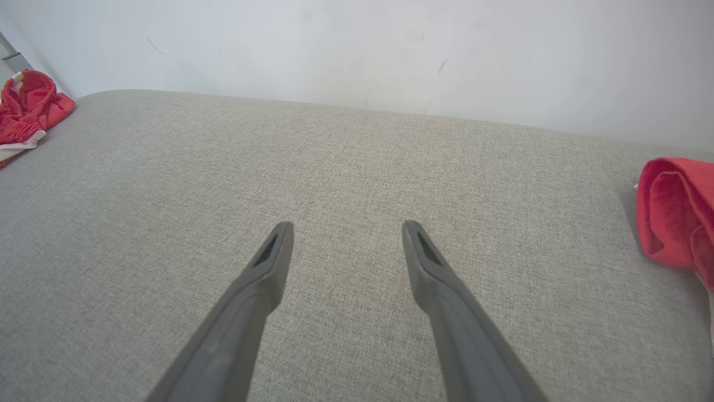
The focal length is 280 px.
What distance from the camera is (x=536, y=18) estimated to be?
302mm

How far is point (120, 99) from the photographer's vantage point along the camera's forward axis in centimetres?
38.2

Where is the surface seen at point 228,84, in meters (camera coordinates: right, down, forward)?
(-0.245, -0.222, 0.523)

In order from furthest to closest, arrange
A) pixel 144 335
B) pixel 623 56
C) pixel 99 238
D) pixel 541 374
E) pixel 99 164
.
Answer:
pixel 623 56
pixel 99 164
pixel 99 238
pixel 144 335
pixel 541 374

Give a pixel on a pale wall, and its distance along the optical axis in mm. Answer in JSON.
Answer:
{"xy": [357, 50], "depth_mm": 397}

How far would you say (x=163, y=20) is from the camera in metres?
0.475

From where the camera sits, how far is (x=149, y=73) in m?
0.578

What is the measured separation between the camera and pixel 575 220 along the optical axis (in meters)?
0.167

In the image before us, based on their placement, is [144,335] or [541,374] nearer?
[541,374]

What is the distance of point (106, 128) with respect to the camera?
30.4 cm

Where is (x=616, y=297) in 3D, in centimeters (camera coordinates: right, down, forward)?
(13.0, 4.9, 13.2)

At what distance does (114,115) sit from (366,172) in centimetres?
34.4

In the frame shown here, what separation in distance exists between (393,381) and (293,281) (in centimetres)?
6.8

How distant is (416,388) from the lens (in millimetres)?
112

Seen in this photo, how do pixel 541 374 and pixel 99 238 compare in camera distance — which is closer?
pixel 541 374

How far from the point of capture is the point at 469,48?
0.347 meters

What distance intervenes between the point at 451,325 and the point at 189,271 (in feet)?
0.495

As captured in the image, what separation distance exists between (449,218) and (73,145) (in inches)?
15.13
